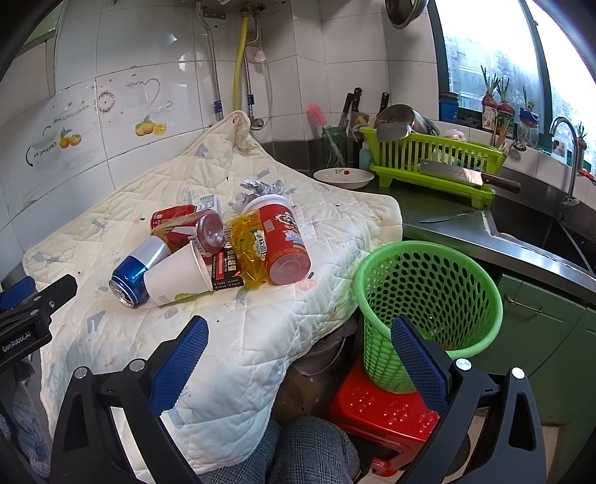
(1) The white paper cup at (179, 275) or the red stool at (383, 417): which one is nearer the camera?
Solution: It's the white paper cup.
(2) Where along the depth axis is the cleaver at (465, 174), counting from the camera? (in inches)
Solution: The depth is 17.9 inches.
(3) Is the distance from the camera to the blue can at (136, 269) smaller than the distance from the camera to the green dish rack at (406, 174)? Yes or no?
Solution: yes
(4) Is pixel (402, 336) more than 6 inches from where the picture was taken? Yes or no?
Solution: no
